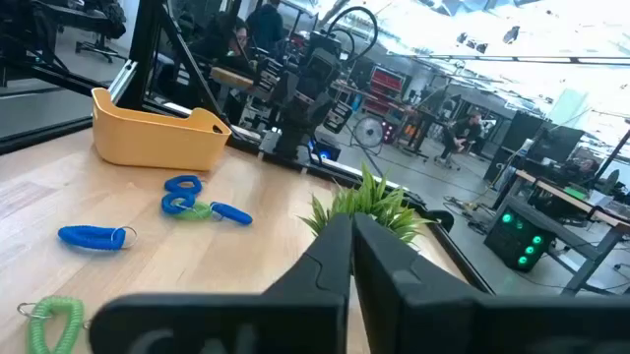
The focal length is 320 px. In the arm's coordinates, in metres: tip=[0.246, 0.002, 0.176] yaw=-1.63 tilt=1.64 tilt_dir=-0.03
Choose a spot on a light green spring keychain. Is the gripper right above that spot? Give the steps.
Light green spring keychain: pixel (53, 305)
Where the gripper would land: below the image
Error right in the image ~ -0.155 m
Error up in the image ~ 0.110 m
Image right, in the arm's axes = (cos(yaw), sin(yaw)) = (cos(-1.63), sin(-1.63)) = (-0.059, -0.998)
Image up, in the arm's axes = (-sin(yaw), cos(yaw)) = (0.998, -0.059)
Move = error right * image right + error up * image up = -0.155 * (-0.059, -0.998) + 0.110 * (0.998, -0.059) = (0.119, 0.148) m
Target = tip + move = (0.246, 0.002) + (0.119, 0.148) = (0.365, 0.150) m
Distance to move = sqrt(0.119**2 + 0.148**2) = 0.190 m
Lined up (within 0.02 m)? 0.190 >= 0.02, so no
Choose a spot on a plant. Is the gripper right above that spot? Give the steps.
Plant: pixel (366, 200)
Where the gripper would land: below the image
Error right in the image ~ 0.061 m
Error up in the image ~ 0.200 m
Image right, in the arm's axes = (cos(yaw), sin(yaw)) = (cos(-1.63), sin(-1.63)) = (-0.059, -0.998)
Image up, in the arm's axes = (-sin(yaw), cos(yaw)) = (0.998, -0.059)
Move = error right * image right + error up * image up = 0.061 * (-0.059, -0.998) + 0.200 * (0.998, -0.059) = (0.196, -0.073) m
Target = tip + move = (0.246, 0.002) + (0.196, -0.073) = (0.442, -0.071) m
Distance to move = sqrt(0.196**2 + (-0.073)**2) = 0.209 m
Lined up (within 0.02 m)? 0.209 >= 0.02, so no
